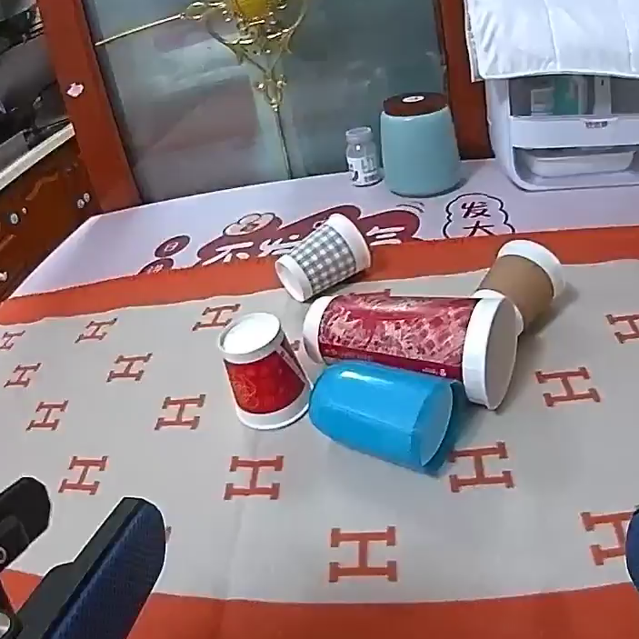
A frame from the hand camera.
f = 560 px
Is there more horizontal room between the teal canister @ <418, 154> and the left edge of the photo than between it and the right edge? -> yes
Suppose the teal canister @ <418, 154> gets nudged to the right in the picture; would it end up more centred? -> no
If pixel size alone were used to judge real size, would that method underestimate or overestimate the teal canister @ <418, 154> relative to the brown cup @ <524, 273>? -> underestimate
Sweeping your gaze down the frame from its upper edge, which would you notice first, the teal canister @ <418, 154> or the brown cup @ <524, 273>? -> the teal canister
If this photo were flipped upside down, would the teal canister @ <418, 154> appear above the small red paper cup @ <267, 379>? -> no
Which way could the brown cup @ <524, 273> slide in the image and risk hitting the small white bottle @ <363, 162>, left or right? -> left
